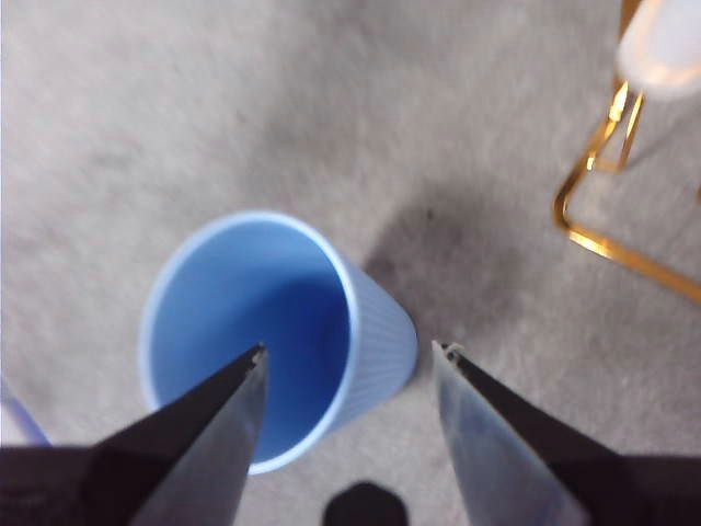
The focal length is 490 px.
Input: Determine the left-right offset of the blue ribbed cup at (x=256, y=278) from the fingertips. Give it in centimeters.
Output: About 4.2 centimeters to the left.
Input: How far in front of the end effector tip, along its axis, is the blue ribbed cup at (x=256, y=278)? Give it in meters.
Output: 0.078 meters along the approach axis.
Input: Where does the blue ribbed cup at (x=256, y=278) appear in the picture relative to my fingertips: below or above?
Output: In the picture, the blue ribbed cup at (x=256, y=278) is above the fingertips.
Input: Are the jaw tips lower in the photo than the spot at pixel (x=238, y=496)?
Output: No.
